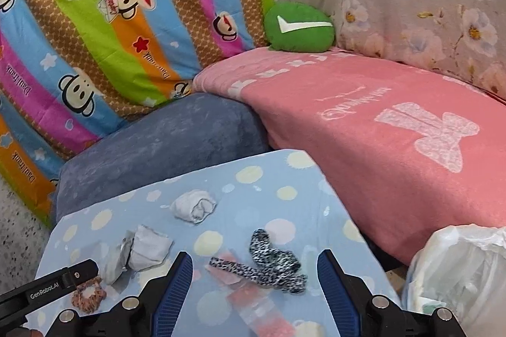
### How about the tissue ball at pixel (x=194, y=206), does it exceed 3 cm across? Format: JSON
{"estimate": true}

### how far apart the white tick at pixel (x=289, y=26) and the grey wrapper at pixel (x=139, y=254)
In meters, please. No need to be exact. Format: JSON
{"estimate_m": 1.14}

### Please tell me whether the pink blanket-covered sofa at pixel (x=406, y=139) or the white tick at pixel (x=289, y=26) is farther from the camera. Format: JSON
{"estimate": "white tick"}

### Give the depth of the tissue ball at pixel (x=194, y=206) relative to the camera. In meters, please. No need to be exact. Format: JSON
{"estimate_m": 0.35}

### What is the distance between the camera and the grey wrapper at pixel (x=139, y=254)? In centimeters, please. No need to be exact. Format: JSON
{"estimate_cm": 31}

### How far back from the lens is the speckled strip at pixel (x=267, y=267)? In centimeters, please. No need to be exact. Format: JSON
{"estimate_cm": 28}

